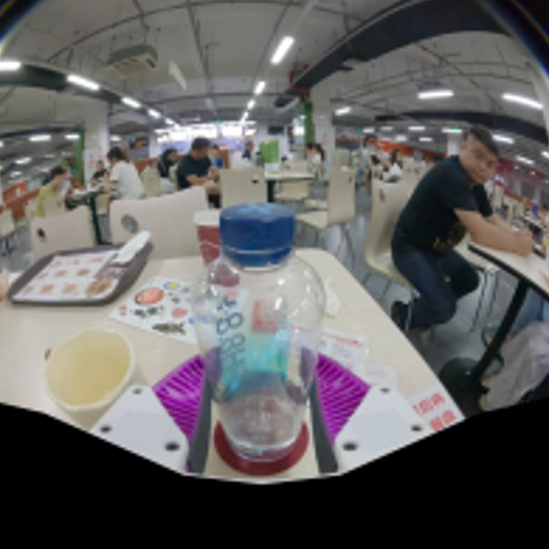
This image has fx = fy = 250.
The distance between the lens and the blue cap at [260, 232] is 3.1 in.
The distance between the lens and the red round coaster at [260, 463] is 6.5 in.
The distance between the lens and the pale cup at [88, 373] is 6.7 in.
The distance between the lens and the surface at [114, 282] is 17.0 in.
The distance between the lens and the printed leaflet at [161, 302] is 15.5 in.
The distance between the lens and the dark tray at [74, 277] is 17.3 in.
